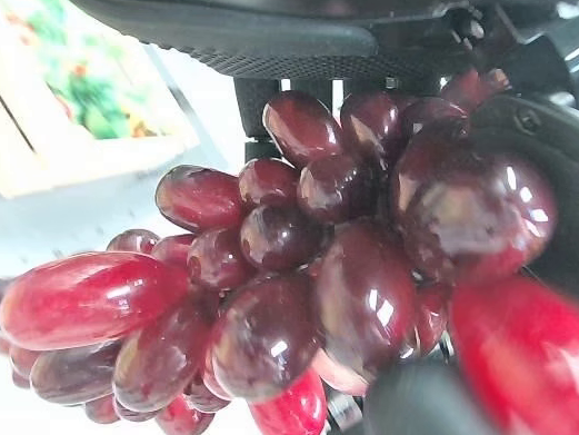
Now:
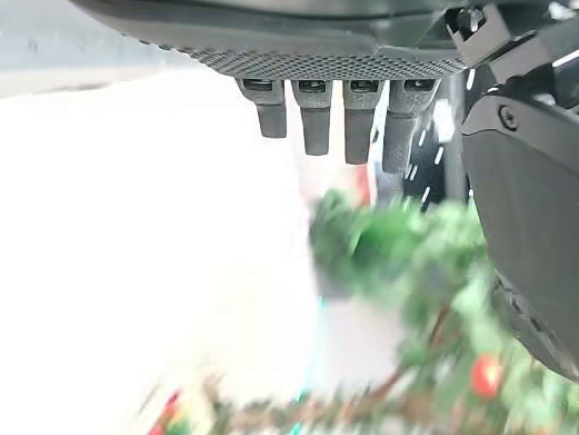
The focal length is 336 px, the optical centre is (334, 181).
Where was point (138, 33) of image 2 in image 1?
on the gripper
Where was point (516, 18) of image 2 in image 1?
on the gripper
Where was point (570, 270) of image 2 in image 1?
on the gripper
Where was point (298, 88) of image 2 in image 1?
on the gripper
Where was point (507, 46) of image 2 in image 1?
on the gripper
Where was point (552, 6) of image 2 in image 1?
on the gripper
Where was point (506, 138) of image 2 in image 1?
on the gripper
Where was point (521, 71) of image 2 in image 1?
on the gripper
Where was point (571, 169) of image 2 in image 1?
on the gripper
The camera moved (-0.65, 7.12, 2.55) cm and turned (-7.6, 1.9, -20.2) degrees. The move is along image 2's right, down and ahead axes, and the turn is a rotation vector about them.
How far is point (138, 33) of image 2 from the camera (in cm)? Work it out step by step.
In image 1: it moves with the camera, so can't triangulate
Estimated depth ≈ 5.8 cm
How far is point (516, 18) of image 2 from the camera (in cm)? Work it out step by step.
In image 1: it moves with the camera, so can't triangulate
Estimated depth ≈ 5.5 cm
